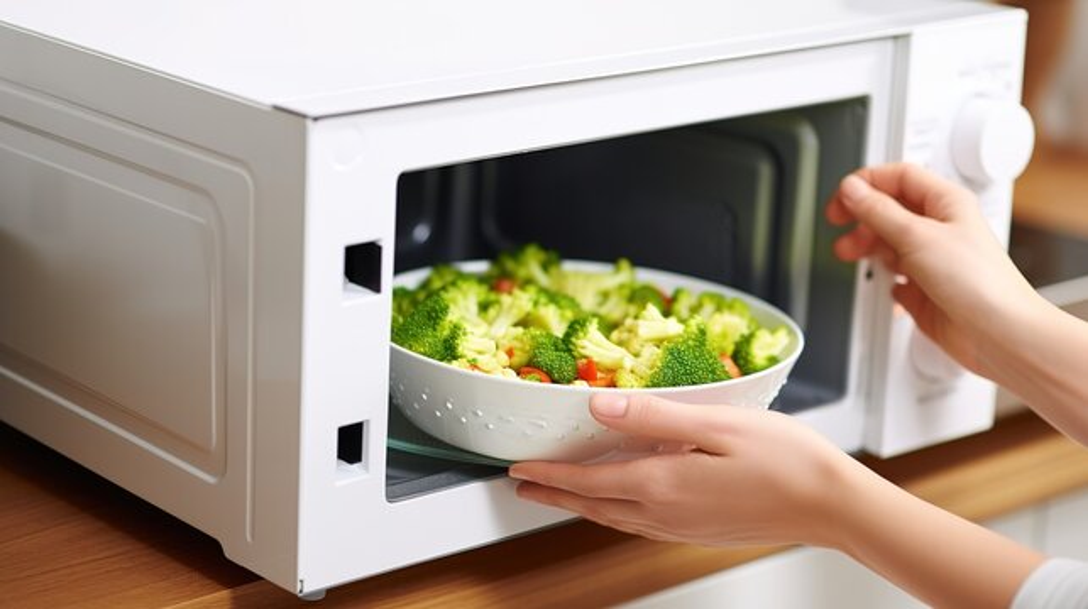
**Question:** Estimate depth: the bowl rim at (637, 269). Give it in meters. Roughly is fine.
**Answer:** Close to 1.5 m.

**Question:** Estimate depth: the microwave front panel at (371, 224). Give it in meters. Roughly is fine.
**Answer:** Close to 1.2 m.

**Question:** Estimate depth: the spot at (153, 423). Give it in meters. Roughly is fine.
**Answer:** Close to 1.3 m.

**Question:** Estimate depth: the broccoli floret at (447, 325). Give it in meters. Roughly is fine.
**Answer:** Close to 1.3 m.

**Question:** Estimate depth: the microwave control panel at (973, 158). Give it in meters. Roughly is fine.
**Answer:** Close to 1.5 m.

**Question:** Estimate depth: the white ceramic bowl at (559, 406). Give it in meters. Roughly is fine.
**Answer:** Close to 1.3 m.

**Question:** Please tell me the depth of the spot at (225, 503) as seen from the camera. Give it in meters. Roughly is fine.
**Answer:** Somewhere near 1.3 m.

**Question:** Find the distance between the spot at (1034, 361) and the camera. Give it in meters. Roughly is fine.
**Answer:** The camera is 1.4 m from the spot at (1034, 361).

